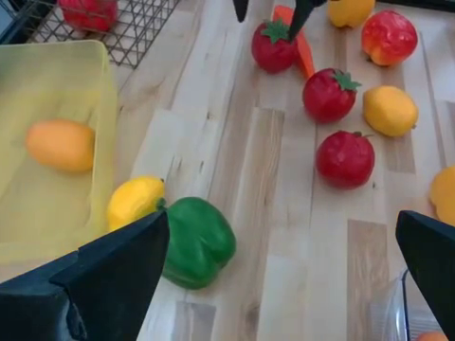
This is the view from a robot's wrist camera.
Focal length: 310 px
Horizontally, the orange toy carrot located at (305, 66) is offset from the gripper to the right.
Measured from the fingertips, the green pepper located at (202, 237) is 176 mm away.
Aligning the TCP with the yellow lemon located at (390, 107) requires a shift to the right.
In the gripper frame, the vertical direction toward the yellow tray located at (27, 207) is down.
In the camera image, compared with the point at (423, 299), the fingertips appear higher.
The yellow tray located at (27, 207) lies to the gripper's left.
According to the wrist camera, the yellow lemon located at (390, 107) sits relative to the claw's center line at 3 mm up.
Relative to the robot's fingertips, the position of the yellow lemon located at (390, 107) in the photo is higher.
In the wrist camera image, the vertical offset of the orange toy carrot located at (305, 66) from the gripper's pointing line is 50 mm up.
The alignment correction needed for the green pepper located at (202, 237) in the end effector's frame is 57 mm left and 90 mm down.
